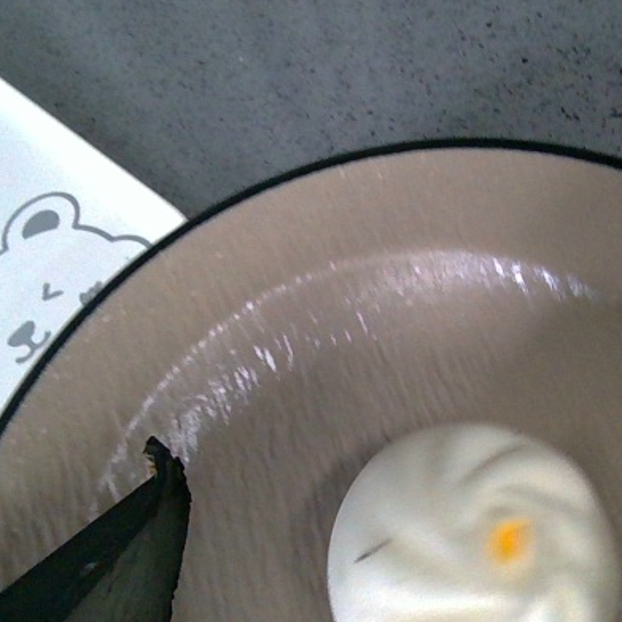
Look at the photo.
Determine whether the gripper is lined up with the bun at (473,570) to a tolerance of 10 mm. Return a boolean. false
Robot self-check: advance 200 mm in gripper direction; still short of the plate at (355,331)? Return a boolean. false
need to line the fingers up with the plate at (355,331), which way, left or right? left
